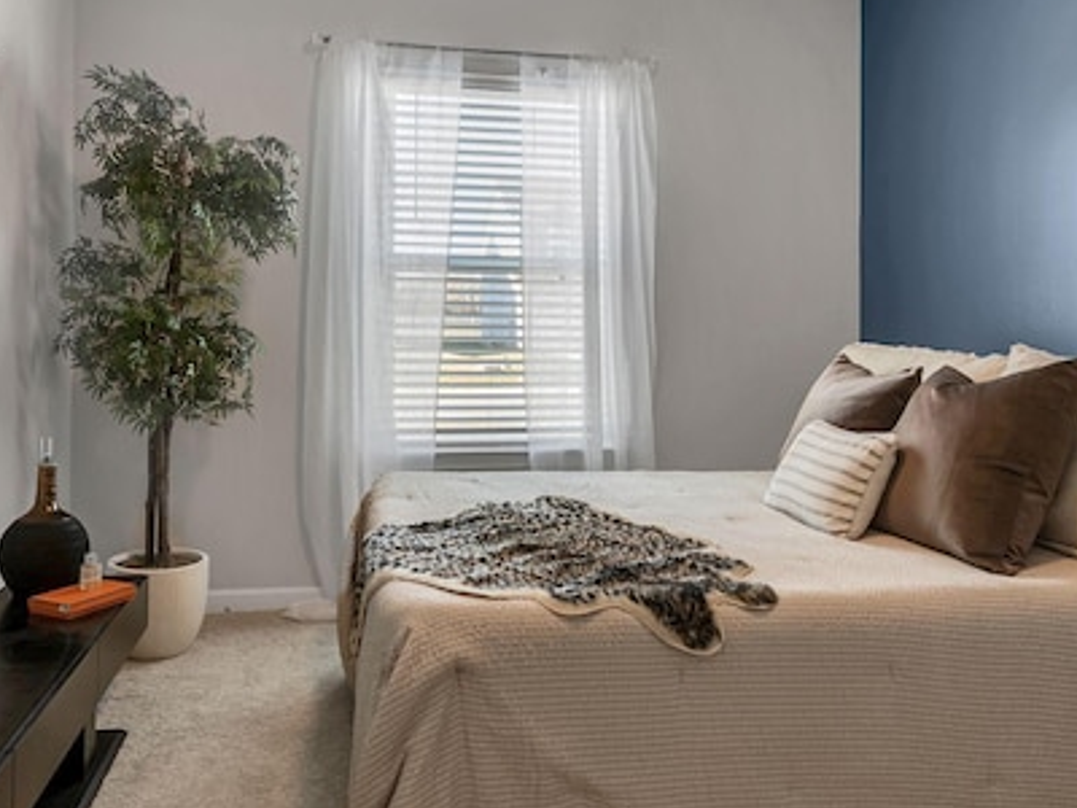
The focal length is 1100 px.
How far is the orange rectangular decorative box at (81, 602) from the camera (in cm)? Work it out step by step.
Edge pixels: (27, 611), (137, 589)
Real size ≈ 27.7 cm
Size in pixels = sqrt((137 - 27)^2 + (611 - 589)^2) = 112 px
Depth = focal length * real size / size in pixels = 1100 * 27.7 / 112 = 272.1 cm
